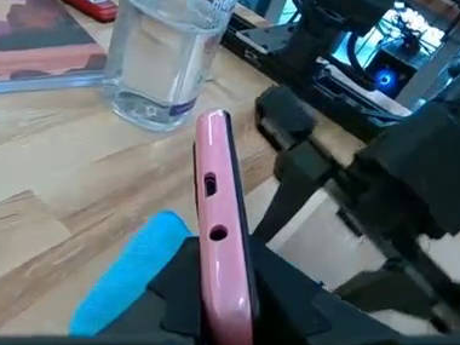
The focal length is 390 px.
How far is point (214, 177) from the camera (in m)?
0.101
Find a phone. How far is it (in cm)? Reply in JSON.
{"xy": [228, 289], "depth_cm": 7.6}
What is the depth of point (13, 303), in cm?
18.9
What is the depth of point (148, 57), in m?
0.298
